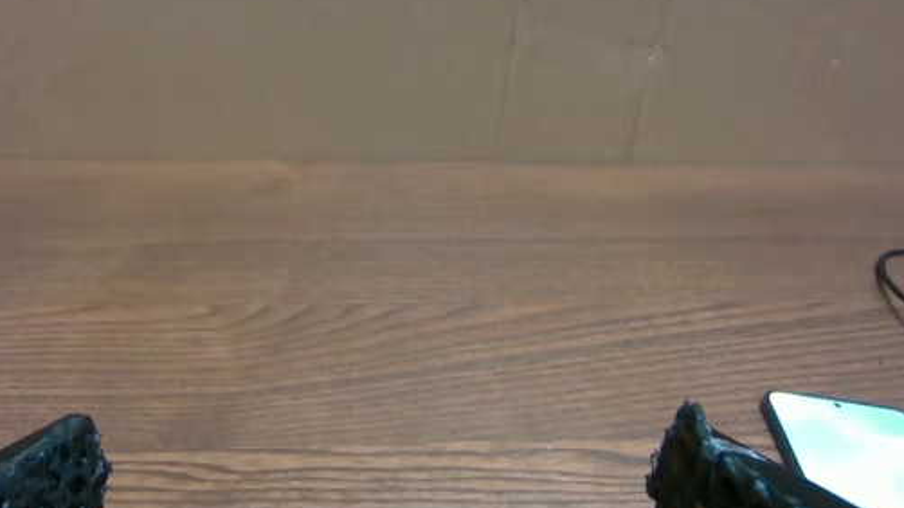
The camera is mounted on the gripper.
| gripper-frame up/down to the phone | 157 millimetres down |
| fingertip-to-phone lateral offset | 243 millimetres right |
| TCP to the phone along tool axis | 154 millimetres |
